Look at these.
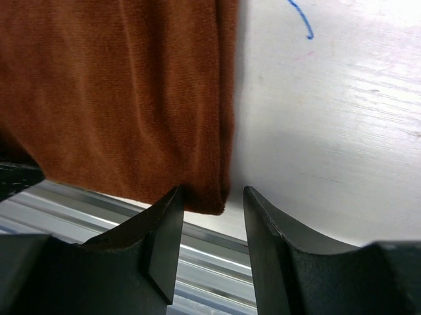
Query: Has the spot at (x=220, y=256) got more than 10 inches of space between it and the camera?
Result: no
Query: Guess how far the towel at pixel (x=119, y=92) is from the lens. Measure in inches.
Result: about 5.2 inches
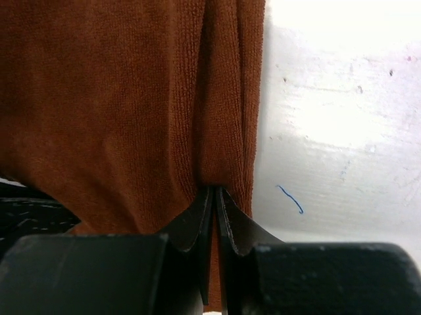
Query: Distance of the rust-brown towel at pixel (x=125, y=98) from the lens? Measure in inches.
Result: about 5.3 inches
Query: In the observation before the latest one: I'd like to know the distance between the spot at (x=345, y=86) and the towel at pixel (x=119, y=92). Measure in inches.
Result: about 4.2 inches
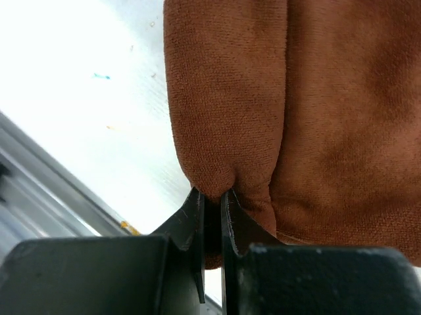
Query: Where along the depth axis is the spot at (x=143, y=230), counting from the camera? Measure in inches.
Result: about 8.0 inches
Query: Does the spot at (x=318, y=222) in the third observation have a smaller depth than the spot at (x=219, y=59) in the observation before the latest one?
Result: no
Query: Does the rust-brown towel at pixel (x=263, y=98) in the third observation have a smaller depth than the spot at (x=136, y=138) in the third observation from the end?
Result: yes
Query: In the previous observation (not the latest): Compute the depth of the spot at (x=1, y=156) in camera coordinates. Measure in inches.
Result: about 5.9 inches
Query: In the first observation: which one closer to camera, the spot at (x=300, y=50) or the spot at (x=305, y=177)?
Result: the spot at (x=300, y=50)
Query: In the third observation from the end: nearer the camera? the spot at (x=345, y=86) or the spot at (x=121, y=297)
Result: the spot at (x=121, y=297)
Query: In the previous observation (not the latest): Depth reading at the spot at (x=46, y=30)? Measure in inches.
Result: about 5.1 inches
